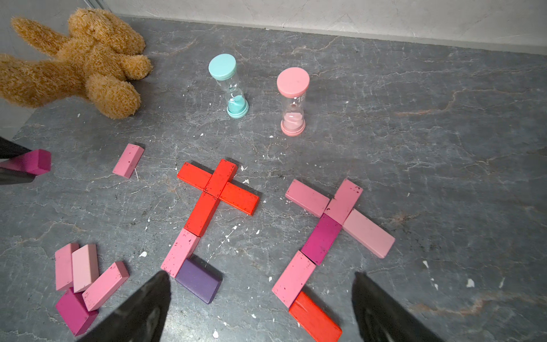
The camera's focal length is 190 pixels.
<question>Up or down in the image to point at the pink hourglass timer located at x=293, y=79?</question>
<answer>It has to go up to point at the pink hourglass timer.</answer>
<question>how far till the fingertips are even with the red block located at x=225, y=172</question>
<answer>The red block located at x=225, y=172 is 0.221 meters ahead.</answer>
<question>how much to nudge the hand left or right for the pink block located at x=295, y=276</question>
<answer>My estimate is 0.040 meters right.</answer>
<question>The red block located at x=225, y=172: left or right of the hand?</question>
<answer>Pretty sure it's left.</answer>
<question>Left or right of the claw is the pink hourglass timer?</question>
<answer>Hmm, right.</answer>
